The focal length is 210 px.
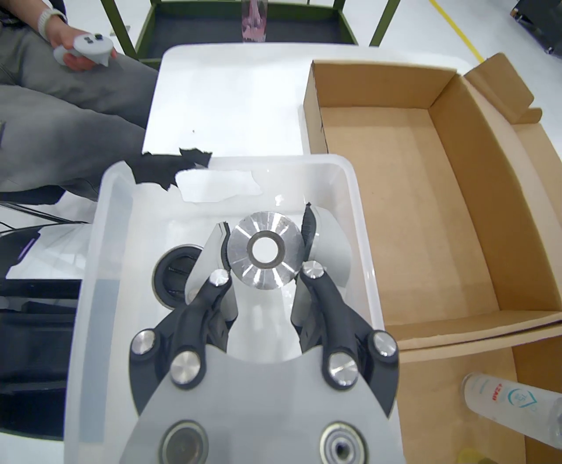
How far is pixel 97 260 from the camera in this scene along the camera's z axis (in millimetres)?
139

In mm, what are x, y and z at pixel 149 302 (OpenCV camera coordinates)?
(-132, 83, 216)

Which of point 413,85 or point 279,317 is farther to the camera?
point 413,85

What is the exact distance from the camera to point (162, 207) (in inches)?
8.94

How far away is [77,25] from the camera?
4.360ft

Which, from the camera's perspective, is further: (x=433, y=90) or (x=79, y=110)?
(x=79, y=110)

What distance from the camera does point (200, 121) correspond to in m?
0.30

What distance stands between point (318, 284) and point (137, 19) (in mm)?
2206

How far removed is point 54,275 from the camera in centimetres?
43.1

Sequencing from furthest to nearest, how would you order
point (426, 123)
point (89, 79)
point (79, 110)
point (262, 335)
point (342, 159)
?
1. point (89, 79)
2. point (79, 110)
3. point (426, 123)
4. point (262, 335)
5. point (342, 159)

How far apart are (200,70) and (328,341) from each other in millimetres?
422

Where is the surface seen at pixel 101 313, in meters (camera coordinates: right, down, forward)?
(-0.120, 0.063, 0.139)

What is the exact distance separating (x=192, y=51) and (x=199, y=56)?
0.74 inches

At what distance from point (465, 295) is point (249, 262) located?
27.1 centimetres

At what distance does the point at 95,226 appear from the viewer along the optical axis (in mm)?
144

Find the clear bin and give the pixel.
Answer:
(354, 205)

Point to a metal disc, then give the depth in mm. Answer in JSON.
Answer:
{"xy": [243, 253], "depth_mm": 111}

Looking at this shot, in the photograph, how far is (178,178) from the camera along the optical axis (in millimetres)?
178

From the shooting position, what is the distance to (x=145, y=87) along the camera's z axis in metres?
0.46
